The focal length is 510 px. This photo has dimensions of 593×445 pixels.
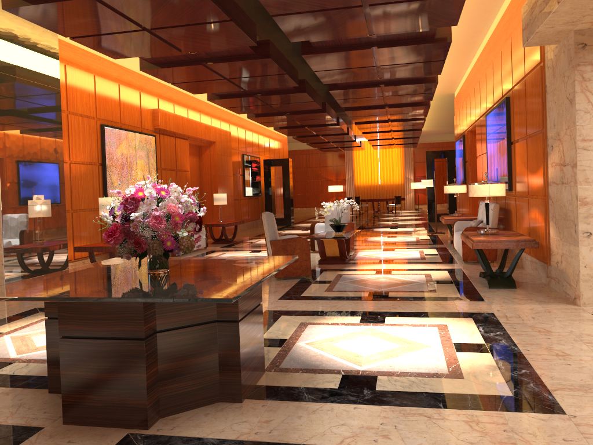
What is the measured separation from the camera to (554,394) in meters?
3.03

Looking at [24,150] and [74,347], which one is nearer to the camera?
[74,347]

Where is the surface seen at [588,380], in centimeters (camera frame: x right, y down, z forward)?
(183, 112, 322)

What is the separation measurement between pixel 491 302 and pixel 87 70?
24.5ft

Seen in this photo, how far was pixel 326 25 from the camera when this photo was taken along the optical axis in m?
6.33

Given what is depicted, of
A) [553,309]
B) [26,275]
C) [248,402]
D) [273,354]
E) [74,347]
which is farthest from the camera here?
[26,275]

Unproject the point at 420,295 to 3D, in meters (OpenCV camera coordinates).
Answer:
(1.44, 1.08, 5.94)

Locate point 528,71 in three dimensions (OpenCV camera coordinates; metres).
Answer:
(3.02, -1.70, 6.68)

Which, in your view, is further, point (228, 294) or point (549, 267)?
point (549, 267)

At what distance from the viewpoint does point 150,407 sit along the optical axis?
278 cm

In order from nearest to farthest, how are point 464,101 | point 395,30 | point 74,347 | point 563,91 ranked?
1. point 74,347
2. point 563,91
3. point 395,30
4. point 464,101

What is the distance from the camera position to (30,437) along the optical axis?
2728 millimetres

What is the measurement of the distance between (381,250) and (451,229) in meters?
1.47

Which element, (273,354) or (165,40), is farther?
(165,40)

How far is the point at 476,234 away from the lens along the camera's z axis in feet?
21.8

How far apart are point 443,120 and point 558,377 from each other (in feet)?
67.9

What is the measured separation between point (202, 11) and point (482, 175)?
7.32 m

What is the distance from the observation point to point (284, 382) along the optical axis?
11.1 feet

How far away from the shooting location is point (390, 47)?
744 centimetres

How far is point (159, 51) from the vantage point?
23.5 feet

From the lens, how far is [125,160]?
32.4 feet

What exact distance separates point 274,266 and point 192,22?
377 centimetres

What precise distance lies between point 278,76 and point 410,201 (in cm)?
2157
